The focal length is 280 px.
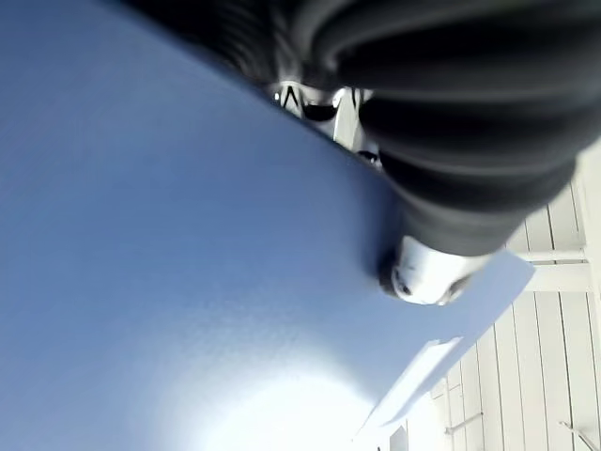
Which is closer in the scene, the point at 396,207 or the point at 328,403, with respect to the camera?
the point at 396,207

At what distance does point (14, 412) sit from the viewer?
2.80 inches

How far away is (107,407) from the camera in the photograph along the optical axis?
0.276ft

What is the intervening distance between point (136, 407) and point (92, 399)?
0.014 metres

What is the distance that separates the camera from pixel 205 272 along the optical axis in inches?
2.97

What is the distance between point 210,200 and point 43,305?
0.044 m

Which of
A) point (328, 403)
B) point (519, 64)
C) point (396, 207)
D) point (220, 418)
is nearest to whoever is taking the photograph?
point (519, 64)

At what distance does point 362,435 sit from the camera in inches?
7.26

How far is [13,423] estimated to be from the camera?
0.235 feet

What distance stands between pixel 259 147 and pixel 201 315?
5.1cm

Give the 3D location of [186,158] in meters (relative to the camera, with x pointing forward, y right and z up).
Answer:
(0.061, -0.026, 0.016)

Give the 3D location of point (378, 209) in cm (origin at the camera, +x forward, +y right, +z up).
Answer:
(8.6, 2.2, 0.7)

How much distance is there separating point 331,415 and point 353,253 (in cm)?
10.3

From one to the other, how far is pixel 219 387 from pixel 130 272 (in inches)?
2.29

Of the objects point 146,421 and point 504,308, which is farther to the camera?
point 504,308

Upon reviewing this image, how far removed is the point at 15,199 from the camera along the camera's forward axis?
52mm

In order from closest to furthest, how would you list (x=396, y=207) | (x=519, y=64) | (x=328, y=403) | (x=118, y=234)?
1. (x=519, y=64)
2. (x=118, y=234)
3. (x=396, y=207)
4. (x=328, y=403)

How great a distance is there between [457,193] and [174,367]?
93 millimetres

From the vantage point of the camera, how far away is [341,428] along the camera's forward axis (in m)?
0.161

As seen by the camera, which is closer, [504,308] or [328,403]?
[328,403]

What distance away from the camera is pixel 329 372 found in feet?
0.404

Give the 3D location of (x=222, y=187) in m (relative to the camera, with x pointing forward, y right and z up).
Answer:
(0.067, -0.020, 0.011)

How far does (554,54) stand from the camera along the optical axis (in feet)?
0.123
